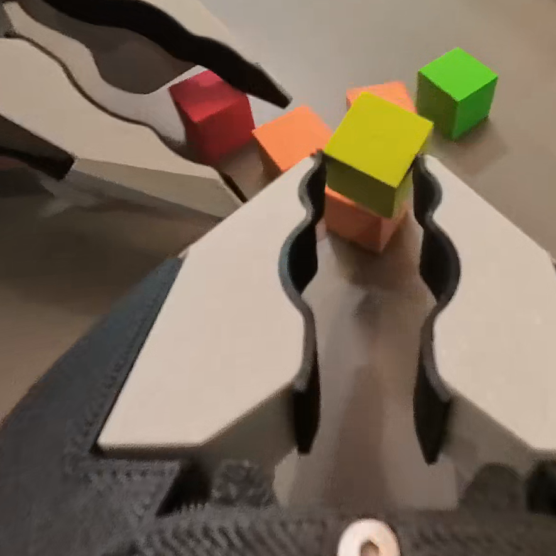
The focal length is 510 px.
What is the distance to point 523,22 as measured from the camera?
240mm

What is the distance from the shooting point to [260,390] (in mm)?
75

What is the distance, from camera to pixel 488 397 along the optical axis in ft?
0.222

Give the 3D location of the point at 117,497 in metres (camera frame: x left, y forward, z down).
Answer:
(0.017, 0.067, 0.024)

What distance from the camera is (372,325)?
18.3cm

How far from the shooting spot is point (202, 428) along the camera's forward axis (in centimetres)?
7.2

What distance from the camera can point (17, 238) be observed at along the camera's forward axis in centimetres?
22.3

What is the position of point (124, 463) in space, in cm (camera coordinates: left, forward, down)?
(1.7, 7.0, 2.2)

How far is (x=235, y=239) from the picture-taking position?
0.334ft

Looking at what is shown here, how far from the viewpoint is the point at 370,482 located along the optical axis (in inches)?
6.37

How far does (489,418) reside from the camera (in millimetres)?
66

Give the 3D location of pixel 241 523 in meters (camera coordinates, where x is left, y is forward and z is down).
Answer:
(0.002, 0.058, 0.024)
